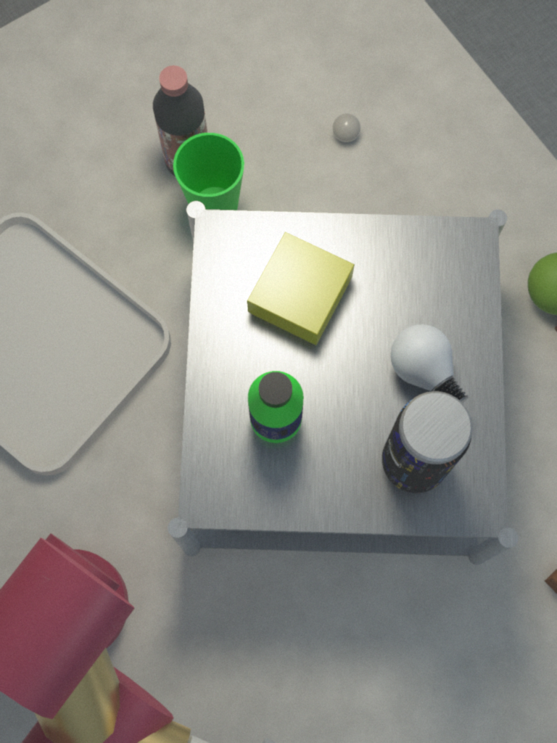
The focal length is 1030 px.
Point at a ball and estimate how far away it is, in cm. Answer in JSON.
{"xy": [346, 128], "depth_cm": 126.0}
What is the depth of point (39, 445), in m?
1.180
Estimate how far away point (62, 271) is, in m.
1.240
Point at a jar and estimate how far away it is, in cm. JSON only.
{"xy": [426, 441], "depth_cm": 86.2}
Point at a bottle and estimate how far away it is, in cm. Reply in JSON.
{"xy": [275, 406], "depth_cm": 92.0}
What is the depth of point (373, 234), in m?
1.076
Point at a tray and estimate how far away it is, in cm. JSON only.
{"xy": [65, 346], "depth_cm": 121.4}
